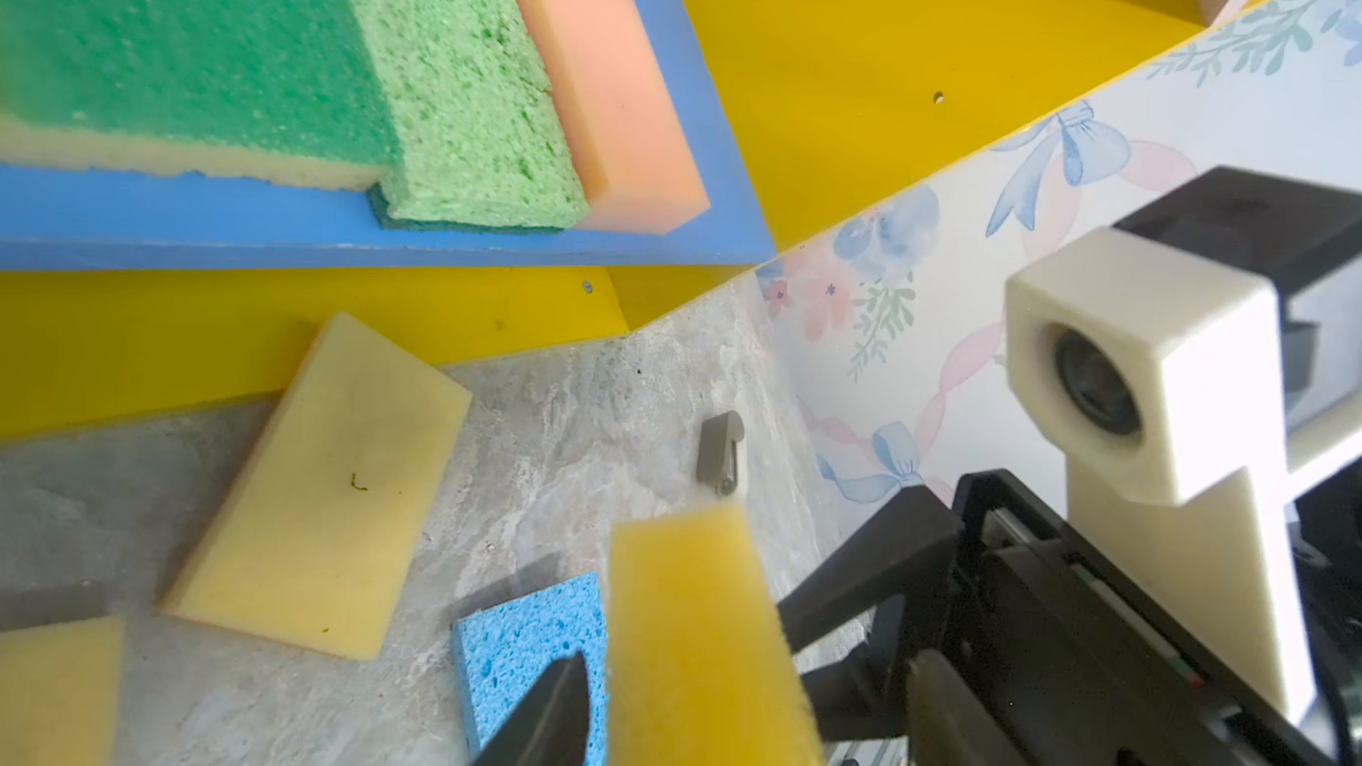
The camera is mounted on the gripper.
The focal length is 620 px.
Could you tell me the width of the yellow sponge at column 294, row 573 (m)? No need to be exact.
That'd be about 0.07m.

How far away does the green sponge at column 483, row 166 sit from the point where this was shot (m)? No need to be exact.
About 0.18m.

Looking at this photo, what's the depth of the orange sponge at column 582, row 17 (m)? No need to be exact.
Approximately 0.24m.

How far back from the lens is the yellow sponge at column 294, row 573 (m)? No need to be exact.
Roughly 0.23m.

